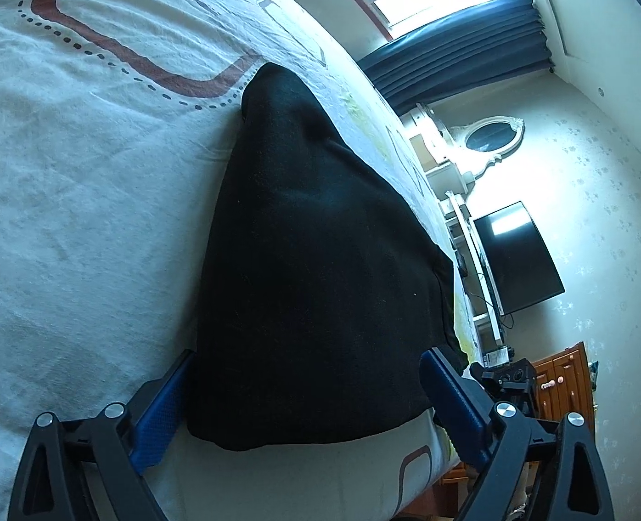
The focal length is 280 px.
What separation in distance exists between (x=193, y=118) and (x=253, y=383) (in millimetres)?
148

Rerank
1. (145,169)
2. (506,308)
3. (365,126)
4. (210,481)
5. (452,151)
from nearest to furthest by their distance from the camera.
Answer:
(210,481) → (145,169) → (365,126) → (506,308) → (452,151)

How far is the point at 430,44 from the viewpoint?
7.046ft

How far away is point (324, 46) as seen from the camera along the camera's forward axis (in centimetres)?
73.2

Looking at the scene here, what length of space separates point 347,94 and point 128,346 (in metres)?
0.678

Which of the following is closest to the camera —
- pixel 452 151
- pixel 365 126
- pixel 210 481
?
pixel 210 481

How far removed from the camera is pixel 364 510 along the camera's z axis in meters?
0.134

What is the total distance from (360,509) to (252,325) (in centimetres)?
15.1

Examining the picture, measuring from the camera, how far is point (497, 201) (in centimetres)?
218.6

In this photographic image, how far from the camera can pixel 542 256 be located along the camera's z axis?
1.545 meters

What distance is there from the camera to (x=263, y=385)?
98 millimetres

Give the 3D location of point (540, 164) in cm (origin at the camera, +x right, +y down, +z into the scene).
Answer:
(211.3, -94.9, 199.2)

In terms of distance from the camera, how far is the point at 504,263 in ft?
5.688

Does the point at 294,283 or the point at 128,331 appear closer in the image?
the point at 128,331

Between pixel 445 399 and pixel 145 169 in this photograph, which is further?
pixel 145 169

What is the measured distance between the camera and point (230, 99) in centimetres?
18.2

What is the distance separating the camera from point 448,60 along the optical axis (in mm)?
2275

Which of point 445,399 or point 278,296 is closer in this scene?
point 445,399

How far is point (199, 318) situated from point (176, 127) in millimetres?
105

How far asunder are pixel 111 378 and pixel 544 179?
115.83 inches

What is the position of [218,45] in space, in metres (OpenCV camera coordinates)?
(-0.095, -0.211, 0.202)

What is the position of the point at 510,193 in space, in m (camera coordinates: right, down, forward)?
(1.747, -0.632, 2.126)

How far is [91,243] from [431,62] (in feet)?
11.047
